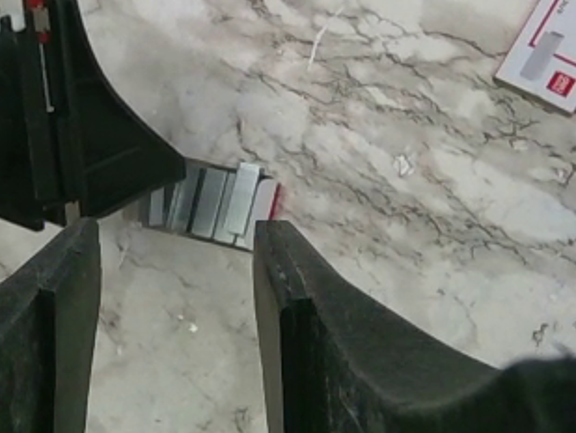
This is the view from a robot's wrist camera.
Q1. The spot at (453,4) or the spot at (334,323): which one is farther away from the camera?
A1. spot at (453,4)

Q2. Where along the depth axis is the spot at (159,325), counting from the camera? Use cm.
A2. 40.0

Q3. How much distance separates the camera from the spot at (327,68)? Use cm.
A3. 39.1

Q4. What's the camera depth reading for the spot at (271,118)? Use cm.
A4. 39.6

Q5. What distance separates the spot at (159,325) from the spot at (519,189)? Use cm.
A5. 19.7

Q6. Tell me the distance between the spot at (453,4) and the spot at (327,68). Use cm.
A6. 7.2

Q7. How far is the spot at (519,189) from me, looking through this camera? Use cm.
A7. 36.1

